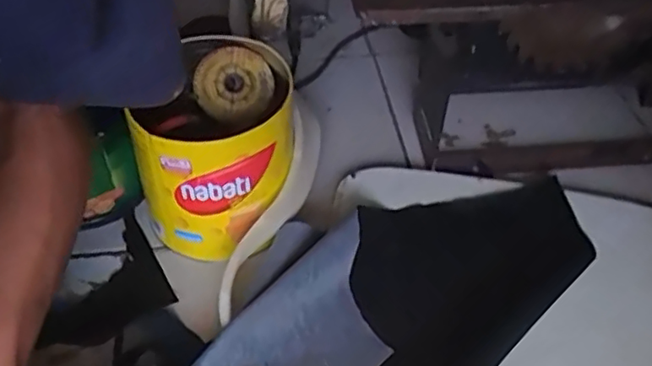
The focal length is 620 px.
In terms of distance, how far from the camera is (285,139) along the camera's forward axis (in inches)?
22.30

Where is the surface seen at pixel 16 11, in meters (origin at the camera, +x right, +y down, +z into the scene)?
(-0.129, -0.072, 0.259)

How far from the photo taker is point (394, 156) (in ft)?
2.29

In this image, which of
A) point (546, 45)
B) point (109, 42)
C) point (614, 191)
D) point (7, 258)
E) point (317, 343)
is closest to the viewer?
point (109, 42)

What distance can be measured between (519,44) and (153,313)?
420 mm

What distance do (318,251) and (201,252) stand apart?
11.9cm

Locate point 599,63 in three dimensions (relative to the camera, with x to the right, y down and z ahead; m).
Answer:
(0.277, -0.121, 0.631)

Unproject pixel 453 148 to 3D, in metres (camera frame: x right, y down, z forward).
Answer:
(0.144, -0.039, 0.701)

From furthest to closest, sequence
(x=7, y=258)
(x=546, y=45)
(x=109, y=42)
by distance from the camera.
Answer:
(x=546, y=45)
(x=7, y=258)
(x=109, y=42)

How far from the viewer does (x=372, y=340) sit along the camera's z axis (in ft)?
1.75

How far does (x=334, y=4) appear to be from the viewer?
2.888 ft

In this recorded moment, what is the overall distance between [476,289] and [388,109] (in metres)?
0.26

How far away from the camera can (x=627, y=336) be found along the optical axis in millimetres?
543

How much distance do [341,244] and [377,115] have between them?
254mm

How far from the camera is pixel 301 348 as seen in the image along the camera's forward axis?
0.52 meters

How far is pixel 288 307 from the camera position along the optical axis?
521 millimetres

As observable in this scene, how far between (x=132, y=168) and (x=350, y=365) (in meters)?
0.29

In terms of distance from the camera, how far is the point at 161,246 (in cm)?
59.9

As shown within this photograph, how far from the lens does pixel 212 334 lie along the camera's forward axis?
540 mm

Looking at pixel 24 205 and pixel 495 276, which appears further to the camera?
pixel 495 276

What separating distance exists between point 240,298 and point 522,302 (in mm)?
253

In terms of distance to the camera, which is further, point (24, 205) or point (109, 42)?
point (24, 205)

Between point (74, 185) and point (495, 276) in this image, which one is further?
point (495, 276)
